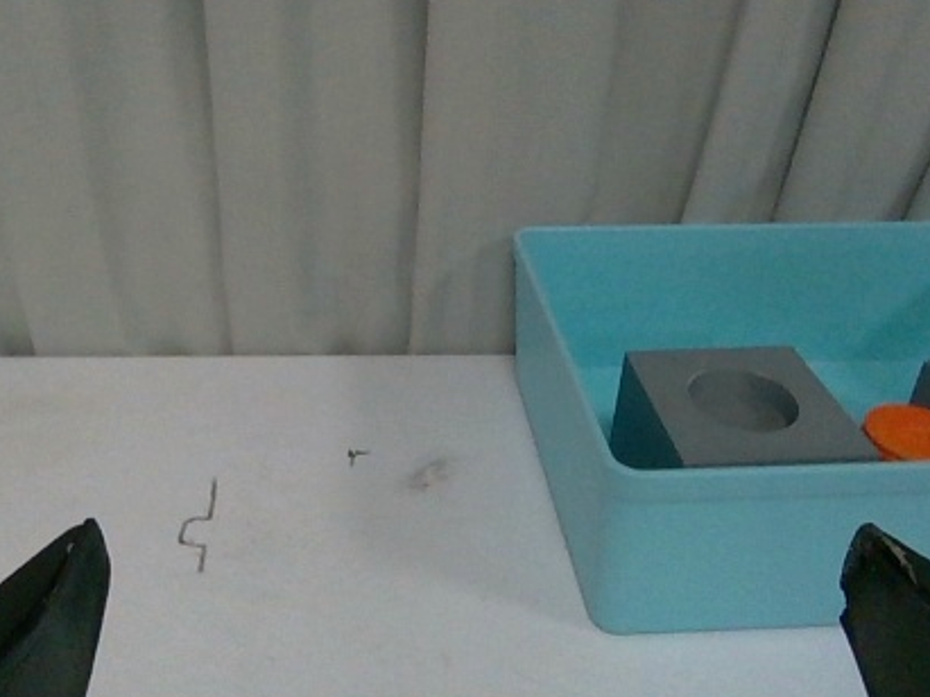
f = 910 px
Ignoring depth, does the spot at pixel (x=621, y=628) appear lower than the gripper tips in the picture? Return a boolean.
True
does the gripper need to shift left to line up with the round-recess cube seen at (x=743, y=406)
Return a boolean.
False
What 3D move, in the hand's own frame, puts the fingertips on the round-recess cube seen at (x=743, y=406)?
Right: 17.1 cm, down: 17.6 cm and forward: 28.7 cm
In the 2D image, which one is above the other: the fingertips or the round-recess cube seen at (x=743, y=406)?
The round-recess cube seen at (x=743, y=406)
